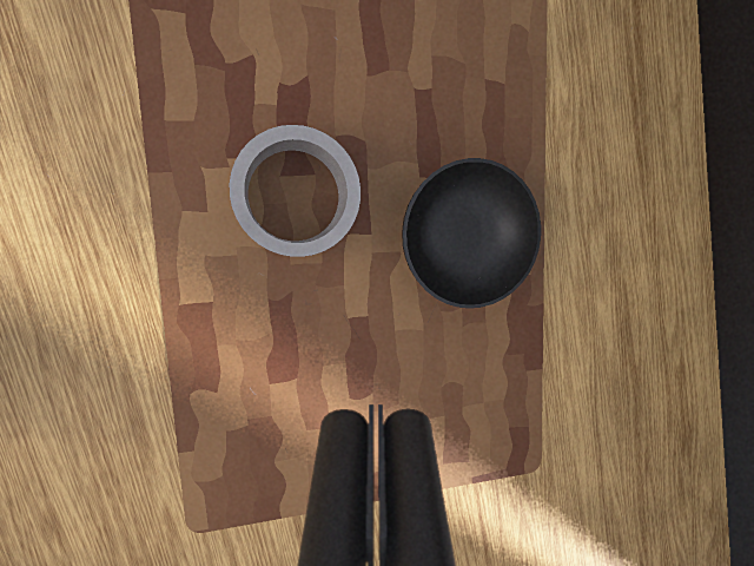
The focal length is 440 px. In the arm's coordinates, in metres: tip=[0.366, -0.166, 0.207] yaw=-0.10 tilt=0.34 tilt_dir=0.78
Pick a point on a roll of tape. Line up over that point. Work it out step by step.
Roll of tape: at (310, 146)
Going straight down, the gripper lands at: (299, 274)
Error right in the image ~ 0.010 m
Error up in the image ~ 0.102 m
Image right, in the arm's axes = (cos(yaw), sin(yaw)) = (cos(-0.10), sin(-0.10)) = (0.995, -0.100)
Image up, in the arm's axes = (-sin(yaw), cos(yaw)) = (0.100, 0.995)
Move = error right * image right + error up * image up = 0.010 * (0.995, -0.100) + 0.102 * (0.100, 0.995) = (0.020, 0.100) m
New position = tip + move = (0.366, -0.166) + (0.020, 0.100) = (0.386, -0.066) m
Length of the move = sqrt(0.020**2 + 0.100**2) = 0.102 m
Lined up before the move (within 0.02 m)? 0.102 >= 0.02, so no
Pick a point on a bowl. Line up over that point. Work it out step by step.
Bowl: at (471, 232)
Going straight down, the gripper lands at: (299, 274)
Error right in the image ~ 0.160 m
Error up in the image ~ 0.034 m
Image right, in the arm's axes = (cos(yaw), sin(yaw)) = (cos(-0.10), sin(-0.10)) = (0.995, -0.100)
Image up, in the arm's axes = (-sin(yaw), cos(yaw)) = (0.100, 0.995)
Move = error right * image right + error up * image up = 0.160 * (0.995, -0.100) + 0.034 * (0.100, 0.995) = (0.163, 0.018) m
New position = tip + move = (0.366, -0.166) + (0.163, 0.018) = (0.529, -0.148) m
Length of the move = sqrt(0.163**2 + 0.018**2) = 0.164 m
Lined up before the move (within 0.02 m)? 0.164 >= 0.02, so no
